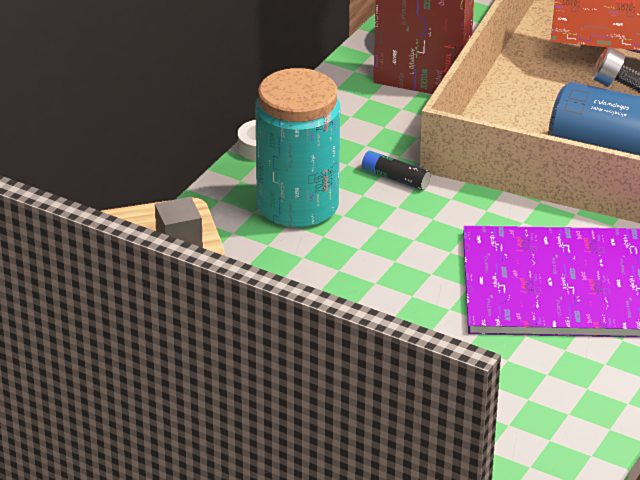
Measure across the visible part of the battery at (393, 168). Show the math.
Physical size ≈ 7.3 cm
Edge pixels: (363, 158), (429, 181)
Size in pixels = √((429 − 363)² + (181 − 158)²) = 70 px
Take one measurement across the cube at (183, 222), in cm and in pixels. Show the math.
Physical size ≈ 4.3 cm
Edge pixels: (155, 222), (201, 222)
Size in pixels = 201 − 155 = 46 px
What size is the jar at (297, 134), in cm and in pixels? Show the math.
Physical size ≈ 15.6 cm
Edge pixels: (297, 68), (297, 226)
Size in pixels = 226 − 68 = 158 px
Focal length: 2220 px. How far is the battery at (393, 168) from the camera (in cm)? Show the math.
Depth = focal length × physical size / size in pixels = 2220 × 7.3 / 70 = 231.5 cm
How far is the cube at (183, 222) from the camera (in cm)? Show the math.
Depth = focal length × physical size / size in pixels = 2220 × 4.3 / 46 = 207.5 cm
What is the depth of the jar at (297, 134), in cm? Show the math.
Depth = focal length × physical size / size in pixels = 2220 × 15.6 / 158 = 219.2 cm
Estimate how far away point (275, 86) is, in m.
2.148
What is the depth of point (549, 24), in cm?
250.9
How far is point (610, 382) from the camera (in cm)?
201.7
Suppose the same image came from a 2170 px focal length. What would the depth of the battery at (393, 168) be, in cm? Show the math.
Depth = focal length × physical size / size in pixels = 2170 × 7.3 / 70 = 226.3 cm
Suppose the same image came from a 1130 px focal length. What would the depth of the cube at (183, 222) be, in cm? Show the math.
Depth = focal length × physical size / size in pixels = 1130 × 4.3 / 46 = 105.6 cm
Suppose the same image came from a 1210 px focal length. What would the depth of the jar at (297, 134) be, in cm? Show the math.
Depth = focal length × physical size / size in pixels = 1210 × 15.6 / 158 = 119.5 cm
